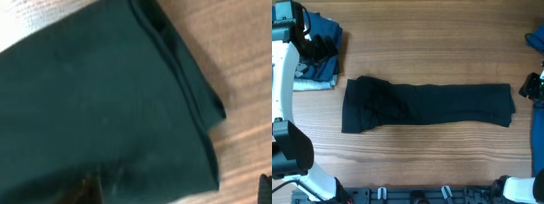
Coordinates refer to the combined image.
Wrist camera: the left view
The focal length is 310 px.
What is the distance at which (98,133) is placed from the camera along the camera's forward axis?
245 millimetres

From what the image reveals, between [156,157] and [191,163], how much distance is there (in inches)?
1.03

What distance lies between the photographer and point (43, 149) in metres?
0.26

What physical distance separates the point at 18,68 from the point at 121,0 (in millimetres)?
97

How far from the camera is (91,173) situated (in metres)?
0.26

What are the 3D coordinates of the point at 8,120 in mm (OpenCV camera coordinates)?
(-97, 13, 263)

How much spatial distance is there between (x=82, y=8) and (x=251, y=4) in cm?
11.4

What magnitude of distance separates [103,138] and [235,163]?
100mm

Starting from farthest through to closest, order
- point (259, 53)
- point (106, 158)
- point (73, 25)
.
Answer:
point (106, 158)
point (73, 25)
point (259, 53)

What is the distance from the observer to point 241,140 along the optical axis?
0.716ft

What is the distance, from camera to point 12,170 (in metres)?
0.28

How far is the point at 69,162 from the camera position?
0.26 meters

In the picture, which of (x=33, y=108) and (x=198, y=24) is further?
(x=33, y=108)

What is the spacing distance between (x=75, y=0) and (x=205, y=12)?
0.09 metres

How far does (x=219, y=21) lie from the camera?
0.645ft

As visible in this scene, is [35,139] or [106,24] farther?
[35,139]

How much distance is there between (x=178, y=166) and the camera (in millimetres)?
235

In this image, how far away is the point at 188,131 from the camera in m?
0.22

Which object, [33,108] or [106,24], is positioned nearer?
[106,24]

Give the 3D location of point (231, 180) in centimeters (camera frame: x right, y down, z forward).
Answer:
(7.2, 5.9, 23.0)

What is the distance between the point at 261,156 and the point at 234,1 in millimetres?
112

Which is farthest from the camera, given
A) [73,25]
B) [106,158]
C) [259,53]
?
[106,158]

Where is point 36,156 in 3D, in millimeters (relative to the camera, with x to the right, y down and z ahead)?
(-77, 43, 267)
